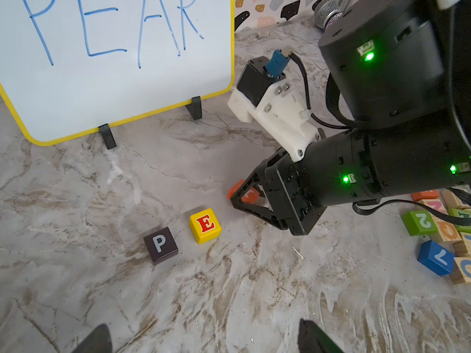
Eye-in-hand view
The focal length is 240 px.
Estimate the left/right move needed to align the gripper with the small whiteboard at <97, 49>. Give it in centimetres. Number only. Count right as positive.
-12.7
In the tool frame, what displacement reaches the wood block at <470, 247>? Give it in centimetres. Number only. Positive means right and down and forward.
[34.6, 11.1, 19.3]
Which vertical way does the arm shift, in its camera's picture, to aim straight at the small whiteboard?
up
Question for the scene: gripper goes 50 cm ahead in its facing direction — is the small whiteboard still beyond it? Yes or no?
No
